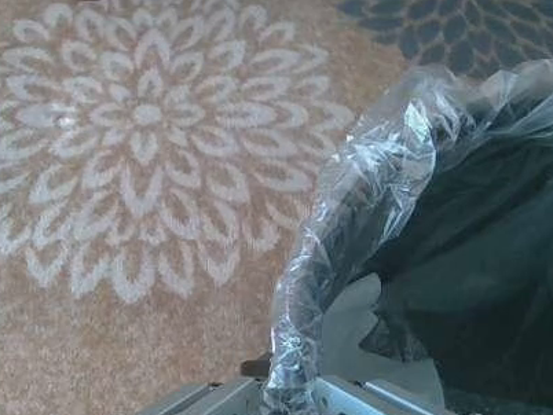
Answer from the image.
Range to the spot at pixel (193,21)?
0.681 m
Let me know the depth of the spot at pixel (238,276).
0.511 m
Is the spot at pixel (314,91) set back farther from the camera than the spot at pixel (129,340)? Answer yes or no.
Yes
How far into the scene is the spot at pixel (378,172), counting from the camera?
0.176 m
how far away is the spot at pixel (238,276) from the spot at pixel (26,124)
0.291 m
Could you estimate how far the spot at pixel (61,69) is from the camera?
0.624 m
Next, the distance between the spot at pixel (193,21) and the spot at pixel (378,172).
0.568 m
